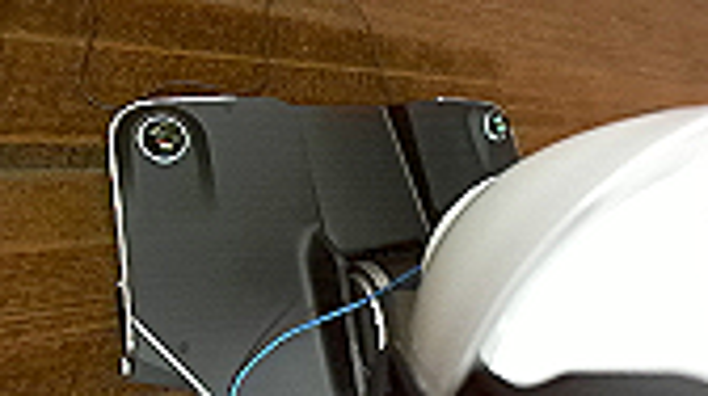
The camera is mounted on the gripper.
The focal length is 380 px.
Question: Does the surface at column 195, row 136 appear deeper in the image than the surface at column 410, row 233?
(1) Yes (2) No
Answer: (2)

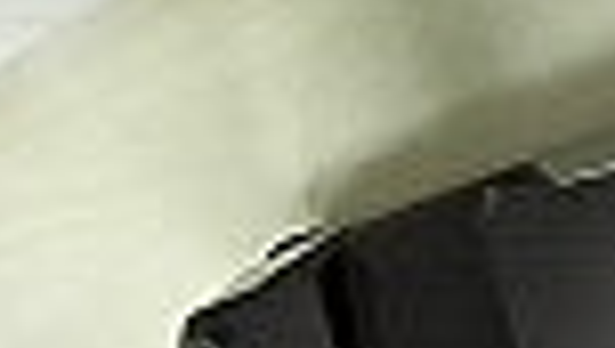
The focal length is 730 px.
Question: Does the surface at column 20, row 295 appear deeper in the image than the surface at column 206, row 182?
(1) No (2) Yes
Answer: (2)

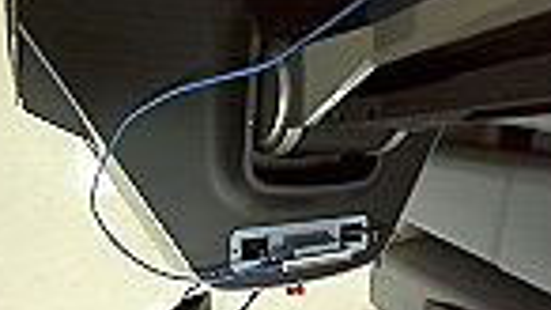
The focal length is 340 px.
Question: Does the surface at column 364, row 281 appear deeper in the image than the surface at column 549, row 85?
(1) No (2) Yes
Answer: (2)

